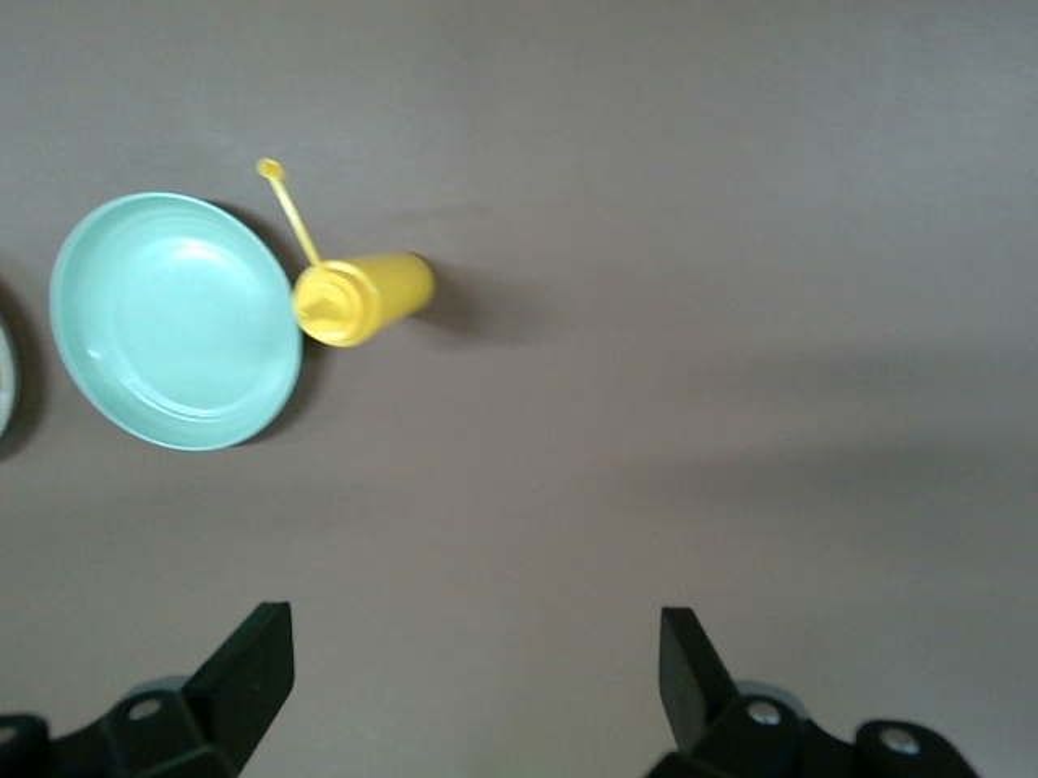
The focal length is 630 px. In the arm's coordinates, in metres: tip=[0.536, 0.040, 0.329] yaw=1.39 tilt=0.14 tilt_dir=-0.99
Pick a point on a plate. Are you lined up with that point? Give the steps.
Plate: pixel (179, 336)
Spot straight below the gripper: (547, 378)
Offset right in the picture ≈ -0.294 m
Offset up in the picture ≈ 0.035 m
Picture right, in the arm's axes = (cos(yaw), sin(yaw)) = (cos(1.39), sin(1.39)) = (0.180, 0.984)
Picture up, in the arm's axes = (-sin(yaw), cos(yaw)) = (-0.984, 0.180)
Move = offset right × picture right + offset up × picture up = -0.294 × (0.180, 0.984) + 0.035 × (-0.984, 0.180) = (-0.087, -0.283) m
Goal = tip + move = (0.536, 0.040) + (-0.087, -0.283) = (0.449, -0.243) m
Length of the move = √((-0.087)² + (-0.283)²) = 0.296 m
Lined up (within 0.02 m)? 0.296 ≥ 0.02, so no
